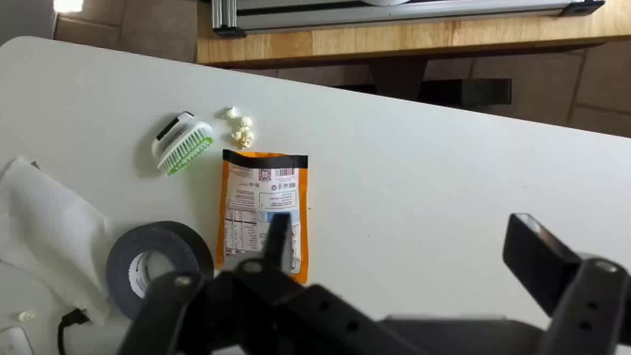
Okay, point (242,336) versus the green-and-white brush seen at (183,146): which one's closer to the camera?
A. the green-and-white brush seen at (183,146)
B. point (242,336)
B.

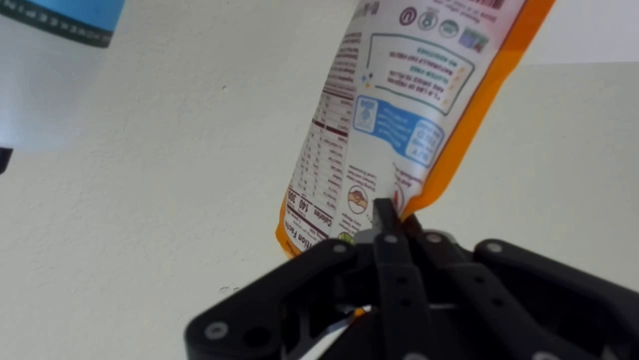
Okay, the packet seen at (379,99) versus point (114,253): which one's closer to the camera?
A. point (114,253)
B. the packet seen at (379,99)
B.

